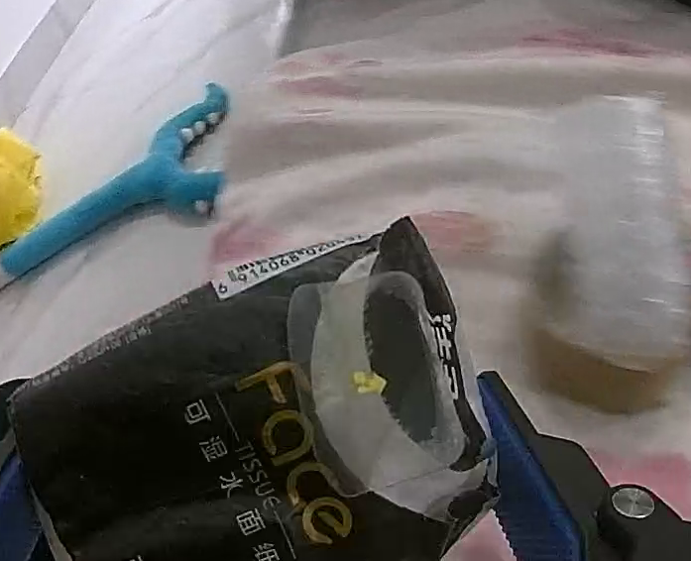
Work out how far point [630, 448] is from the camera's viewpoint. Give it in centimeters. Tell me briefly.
Looks like 13.6 cm.

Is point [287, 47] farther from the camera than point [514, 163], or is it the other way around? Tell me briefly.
That would be point [287, 47].

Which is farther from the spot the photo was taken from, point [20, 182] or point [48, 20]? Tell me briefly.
Point [48, 20] is farther.

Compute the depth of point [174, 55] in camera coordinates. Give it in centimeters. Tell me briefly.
113.8 cm from the camera.

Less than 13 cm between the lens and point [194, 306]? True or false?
True

